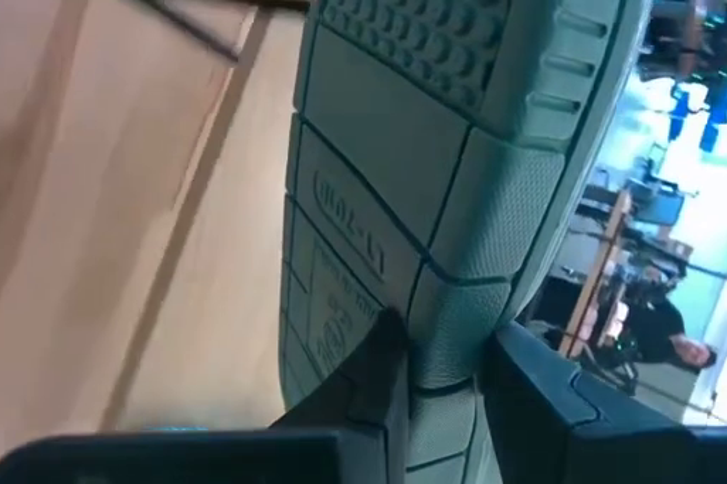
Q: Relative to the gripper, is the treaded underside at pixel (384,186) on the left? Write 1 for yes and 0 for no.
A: 1
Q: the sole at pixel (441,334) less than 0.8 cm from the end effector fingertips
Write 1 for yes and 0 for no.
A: 0
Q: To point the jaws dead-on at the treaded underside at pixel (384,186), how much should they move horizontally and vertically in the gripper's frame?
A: Left: 0.6 in / up: 1.3 in.
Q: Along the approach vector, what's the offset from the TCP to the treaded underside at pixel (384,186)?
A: Approximately 0.3 in.
